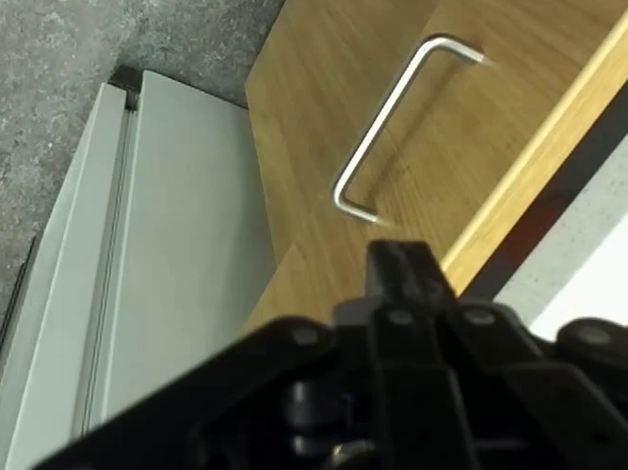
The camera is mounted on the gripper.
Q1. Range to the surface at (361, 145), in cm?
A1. ~35.9 centimetres

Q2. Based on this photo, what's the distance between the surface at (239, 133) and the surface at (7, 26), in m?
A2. ~0.410 metres

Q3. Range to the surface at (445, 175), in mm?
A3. ~334 millimetres

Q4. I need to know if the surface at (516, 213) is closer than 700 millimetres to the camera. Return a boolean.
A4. true

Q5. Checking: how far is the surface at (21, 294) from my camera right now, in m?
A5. ~0.985 metres

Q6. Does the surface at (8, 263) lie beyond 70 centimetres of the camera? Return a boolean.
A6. true

